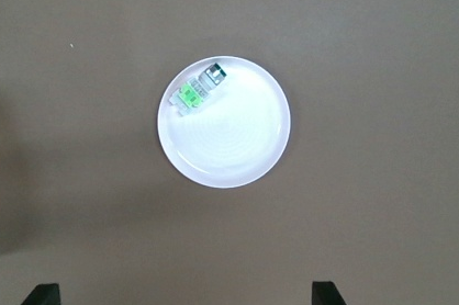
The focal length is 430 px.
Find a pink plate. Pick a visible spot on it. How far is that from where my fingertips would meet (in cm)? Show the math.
Where the fingertips would meet: at (186, 289), depth ≈ 16.4 cm
Pink plate: at (239, 143), depth ≈ 60.8 cm
Ahead = object depth − fingertip depth = 60.8 − 16.4 = 44.4 cm
Right of the fingertips ≈ 4.7 cm
Down from the fingertips ≈ -4.7 cm
Straight-line distance = √(ahead² + right² + down²) = √(44.4² + 4.7² + (-4.7)²) = 44.9 cm
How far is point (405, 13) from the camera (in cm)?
58.7
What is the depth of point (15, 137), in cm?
61.3
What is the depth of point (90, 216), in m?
0.627
